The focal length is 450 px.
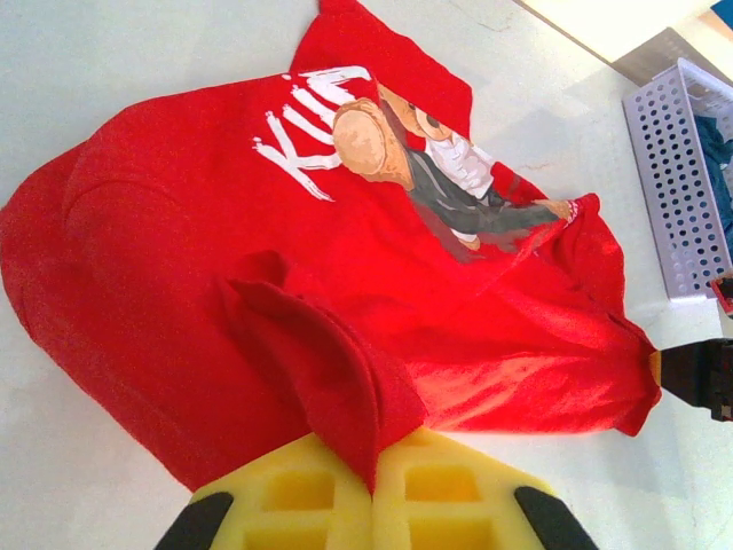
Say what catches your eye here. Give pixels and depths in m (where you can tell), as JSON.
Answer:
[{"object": "inside-out t-shirt", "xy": [173, 264]}, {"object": "pale table", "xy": [69, 69], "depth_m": 0.262}]

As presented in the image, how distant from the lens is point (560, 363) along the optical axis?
0.41 m

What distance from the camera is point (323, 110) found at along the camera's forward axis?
1.035 ft

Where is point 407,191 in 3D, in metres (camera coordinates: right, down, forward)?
(0.031, -0.063, 0.345)

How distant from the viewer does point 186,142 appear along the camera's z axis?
10.21 inches

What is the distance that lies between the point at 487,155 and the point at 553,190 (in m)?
0.13

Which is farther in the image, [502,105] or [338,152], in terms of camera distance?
[502,105]

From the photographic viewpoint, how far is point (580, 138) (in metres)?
0.57

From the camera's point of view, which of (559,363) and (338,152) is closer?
(338,152)

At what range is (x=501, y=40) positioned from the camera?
1.703 feet

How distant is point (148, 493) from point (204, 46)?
11.28 inches

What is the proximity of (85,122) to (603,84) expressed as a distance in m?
0.66

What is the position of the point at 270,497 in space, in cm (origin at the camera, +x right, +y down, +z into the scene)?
(-1.4, 3.2, 6.5)

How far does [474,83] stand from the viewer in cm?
47.6

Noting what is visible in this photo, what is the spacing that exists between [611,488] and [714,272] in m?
0.31

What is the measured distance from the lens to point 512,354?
374 millimetres

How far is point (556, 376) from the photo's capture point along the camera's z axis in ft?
1.34

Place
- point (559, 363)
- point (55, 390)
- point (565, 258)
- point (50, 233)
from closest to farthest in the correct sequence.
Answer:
point (50, 233) < point (55, 390) < point (559, 363) < point (565, 258)
